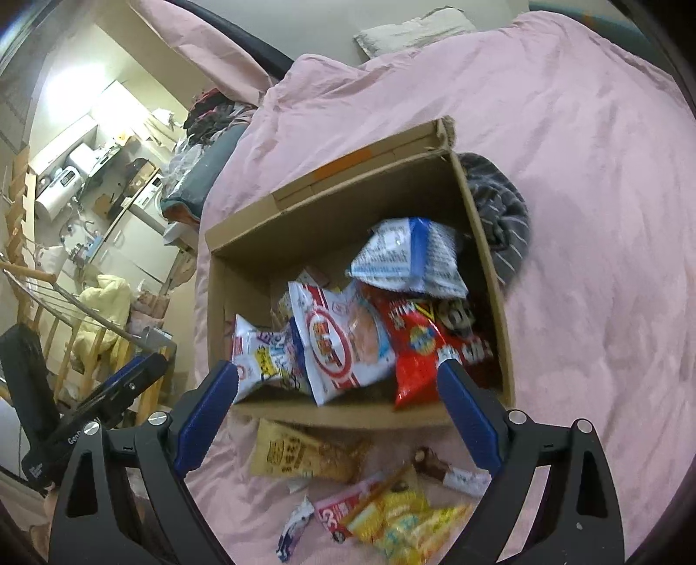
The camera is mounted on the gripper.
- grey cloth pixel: [500, 217]
